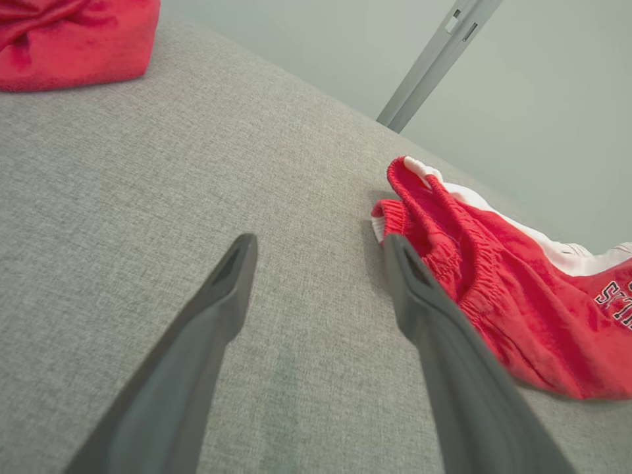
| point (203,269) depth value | 5.9 inches |
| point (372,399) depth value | 6.0 inches |
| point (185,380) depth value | 2.4 inches |
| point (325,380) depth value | 5.8 inches |
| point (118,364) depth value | 4.6 inches |
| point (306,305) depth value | 6.5 inches |
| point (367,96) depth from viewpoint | 26.7 inches |
